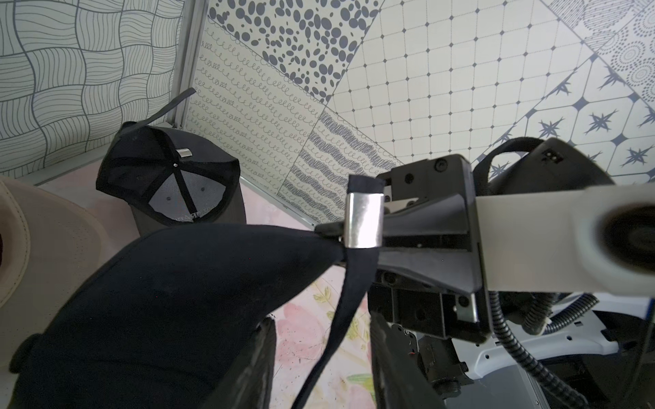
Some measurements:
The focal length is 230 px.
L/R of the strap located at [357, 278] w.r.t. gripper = right
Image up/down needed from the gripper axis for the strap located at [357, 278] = up
